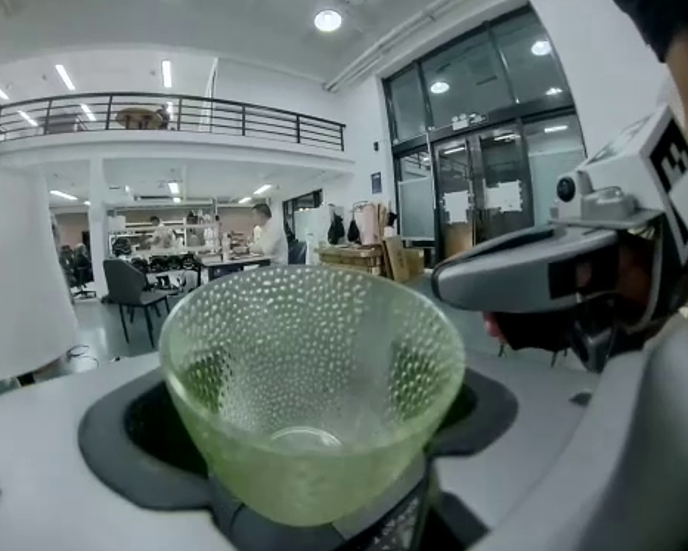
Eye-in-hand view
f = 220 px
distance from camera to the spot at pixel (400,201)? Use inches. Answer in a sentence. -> The camera is separated from the spot at pixel (400,201) by 183.3 in.
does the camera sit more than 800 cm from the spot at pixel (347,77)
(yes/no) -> no
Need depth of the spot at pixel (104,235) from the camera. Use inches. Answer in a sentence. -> Relative to the camera, the spot at pixel (104,235) sits at a depth of 85.8 in.
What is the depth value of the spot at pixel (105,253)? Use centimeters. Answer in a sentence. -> From where the picture was taken, the spot at pixel (105,253) is about 223.1 cm away.
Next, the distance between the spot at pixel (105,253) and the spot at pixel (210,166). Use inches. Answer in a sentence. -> Between the spot at pixel (105,253) and the spot at pixel (210,166), the distance is 95.9 in.
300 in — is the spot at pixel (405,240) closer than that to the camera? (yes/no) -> yes
